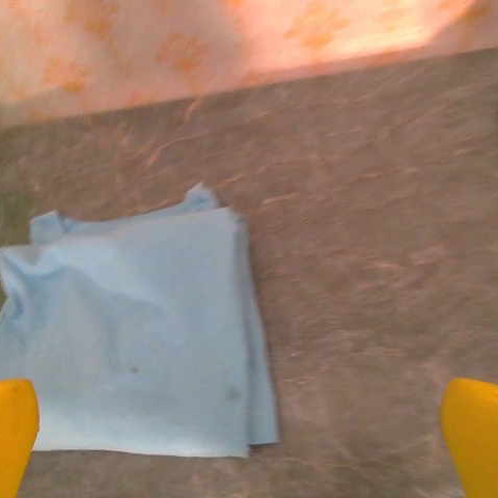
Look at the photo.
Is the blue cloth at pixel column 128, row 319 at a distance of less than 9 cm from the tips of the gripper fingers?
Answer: no
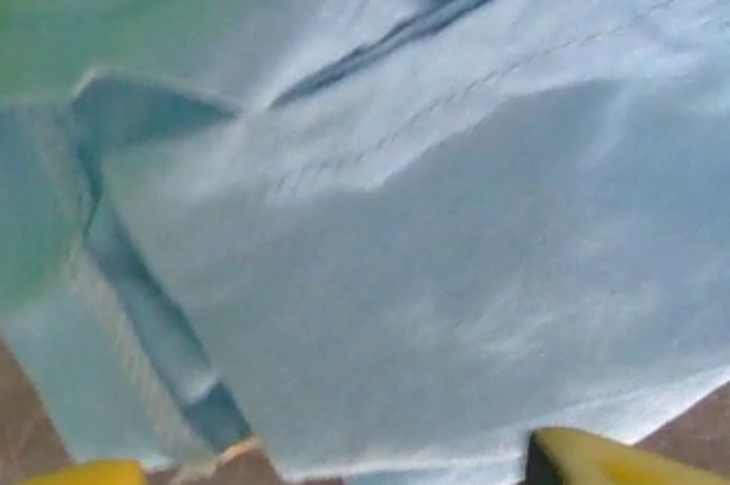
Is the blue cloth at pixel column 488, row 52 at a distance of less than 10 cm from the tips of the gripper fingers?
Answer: yes
